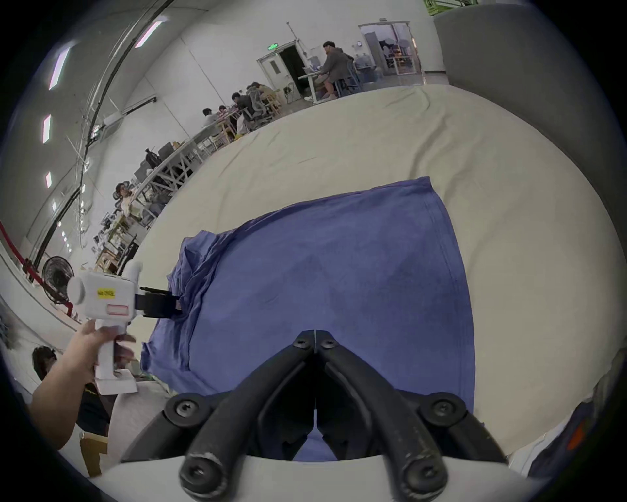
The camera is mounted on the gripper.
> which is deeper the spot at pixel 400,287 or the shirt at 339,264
shirt at 339,264
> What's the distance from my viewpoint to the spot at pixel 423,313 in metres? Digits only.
0.163
